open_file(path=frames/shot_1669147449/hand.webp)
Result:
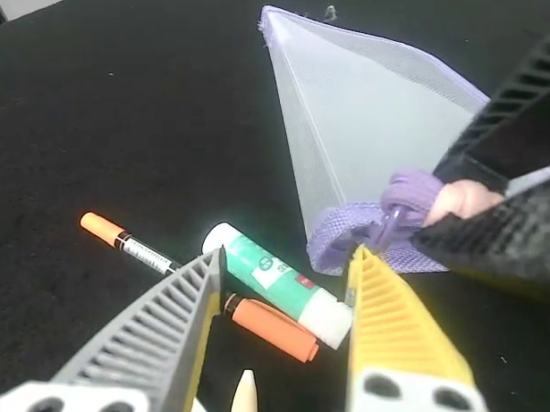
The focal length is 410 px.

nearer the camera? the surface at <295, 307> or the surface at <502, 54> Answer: The surface at <295, 307>.
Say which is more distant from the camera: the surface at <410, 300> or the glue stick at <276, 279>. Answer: The glue stick at <276, 279>.
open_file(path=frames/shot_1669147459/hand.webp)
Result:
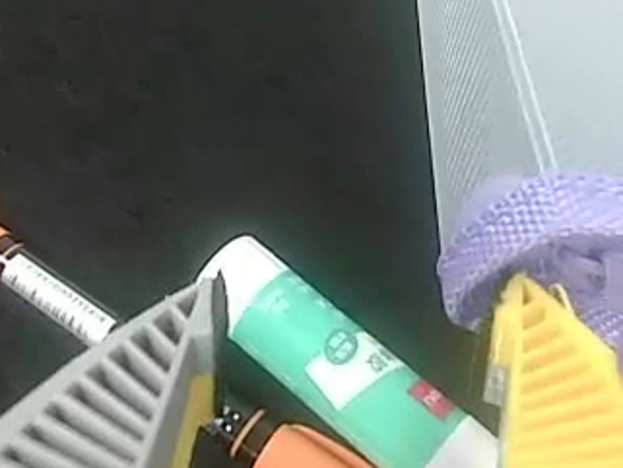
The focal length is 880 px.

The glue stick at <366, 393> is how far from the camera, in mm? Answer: 187mm.
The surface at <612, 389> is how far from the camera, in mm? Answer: 107mm.
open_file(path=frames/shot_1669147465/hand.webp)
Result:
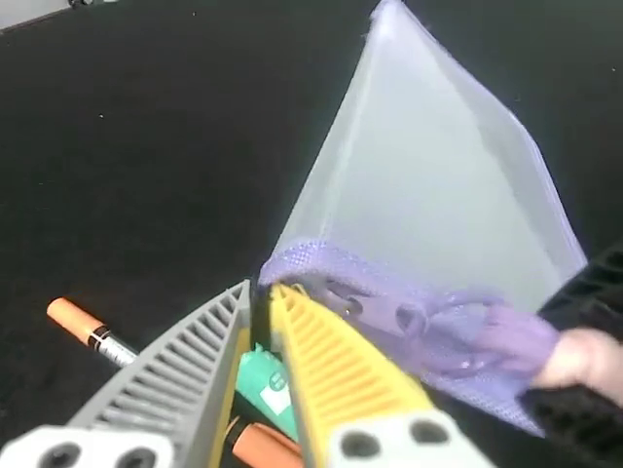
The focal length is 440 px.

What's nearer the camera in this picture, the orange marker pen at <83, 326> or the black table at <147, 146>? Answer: The orange marker pen.
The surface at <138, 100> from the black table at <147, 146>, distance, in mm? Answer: 49mm.
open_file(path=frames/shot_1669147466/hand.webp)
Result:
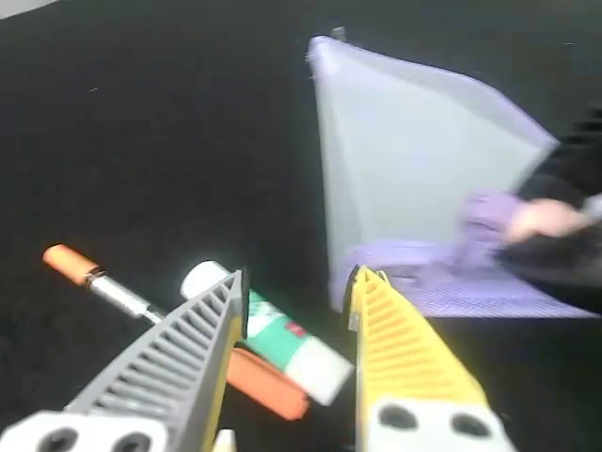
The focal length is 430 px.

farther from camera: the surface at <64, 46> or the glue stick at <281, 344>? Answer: The surface at <64, 46>.
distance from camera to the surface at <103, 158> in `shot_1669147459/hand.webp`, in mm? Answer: 232mm.
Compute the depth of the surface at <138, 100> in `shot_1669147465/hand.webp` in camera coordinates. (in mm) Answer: 310mm.
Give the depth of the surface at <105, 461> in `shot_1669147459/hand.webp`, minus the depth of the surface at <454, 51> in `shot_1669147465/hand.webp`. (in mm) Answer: -273mm.
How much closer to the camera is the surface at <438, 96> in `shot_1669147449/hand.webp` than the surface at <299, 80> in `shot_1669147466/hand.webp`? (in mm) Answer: 49mm.
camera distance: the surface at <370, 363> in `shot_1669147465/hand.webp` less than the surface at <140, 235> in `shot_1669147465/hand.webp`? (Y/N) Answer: Y.
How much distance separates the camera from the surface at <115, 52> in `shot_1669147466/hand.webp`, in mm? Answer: 348mm.
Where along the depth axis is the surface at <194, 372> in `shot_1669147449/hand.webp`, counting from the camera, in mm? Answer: 99mm.
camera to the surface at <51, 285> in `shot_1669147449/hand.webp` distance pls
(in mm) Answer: 218mm.
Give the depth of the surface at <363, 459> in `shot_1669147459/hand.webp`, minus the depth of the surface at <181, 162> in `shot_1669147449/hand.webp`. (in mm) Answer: -80mm.
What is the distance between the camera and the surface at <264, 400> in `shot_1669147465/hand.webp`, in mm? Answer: 179mm.
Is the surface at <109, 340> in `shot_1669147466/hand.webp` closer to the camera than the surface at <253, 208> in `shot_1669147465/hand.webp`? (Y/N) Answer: Y.
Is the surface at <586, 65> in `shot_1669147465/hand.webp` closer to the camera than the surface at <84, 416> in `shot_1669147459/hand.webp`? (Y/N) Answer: N.
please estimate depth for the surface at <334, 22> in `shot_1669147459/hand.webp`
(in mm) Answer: 261mm.
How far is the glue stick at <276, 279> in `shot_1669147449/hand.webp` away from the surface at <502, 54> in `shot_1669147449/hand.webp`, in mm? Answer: 285mm.
